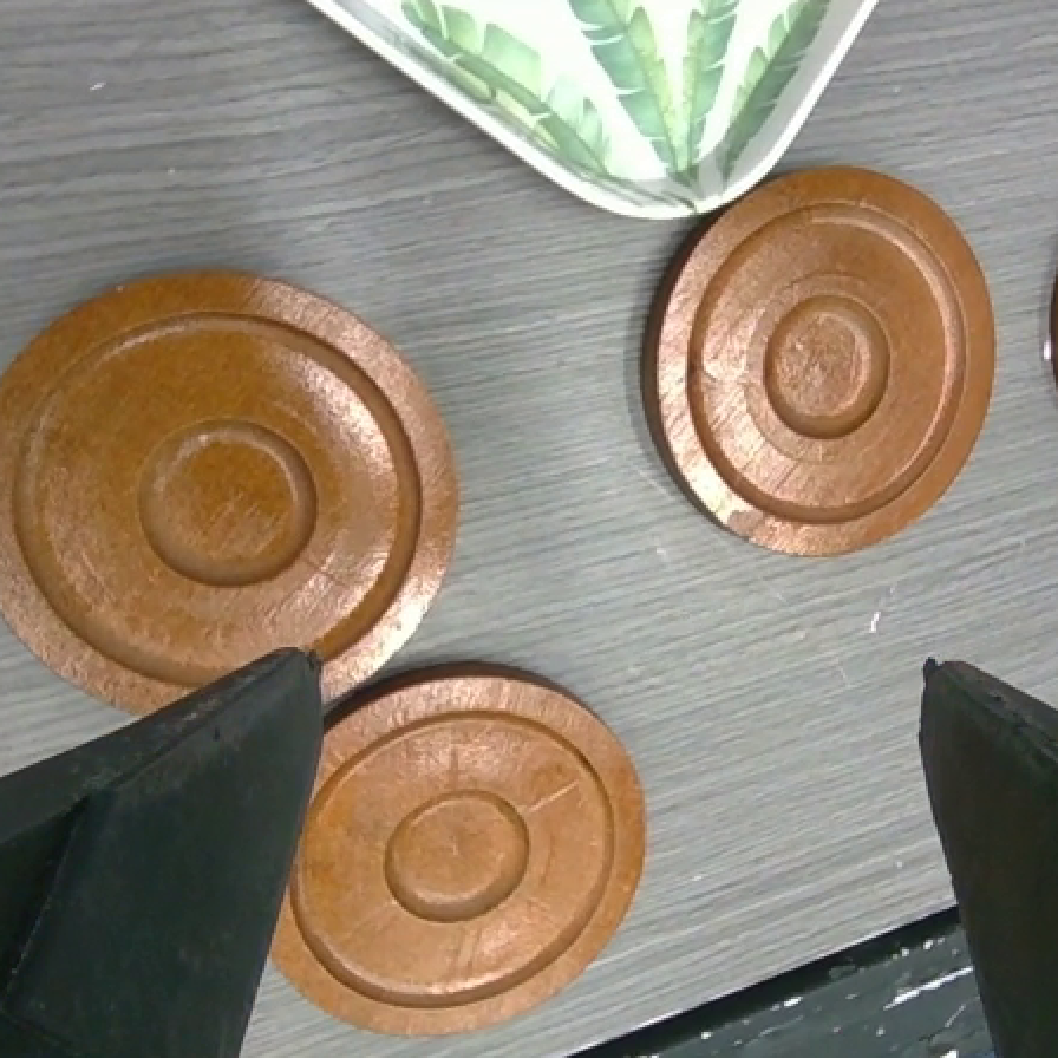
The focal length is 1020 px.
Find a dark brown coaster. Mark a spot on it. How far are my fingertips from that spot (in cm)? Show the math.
Where the fingertips would meet: at (618, 672), depth: about 14.9 cm
Dark brown coaster: at (471, 837), depth: about 28.7 cm
Forward = object depth - fingertip depth = 28.7 - 14.9 = 13.8 cm
Right of the fingertips: about -4.4 cm
Down from the fingertips: about 6.3 cm
Total distance = sqrt(forward^2 + right^2 + down^2) = sqrt(13.8^2 + (-4.4)^2 + 6.3^2) = 15.8 cm
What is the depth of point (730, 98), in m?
0.27
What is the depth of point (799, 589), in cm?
31.3
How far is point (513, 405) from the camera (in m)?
0.27
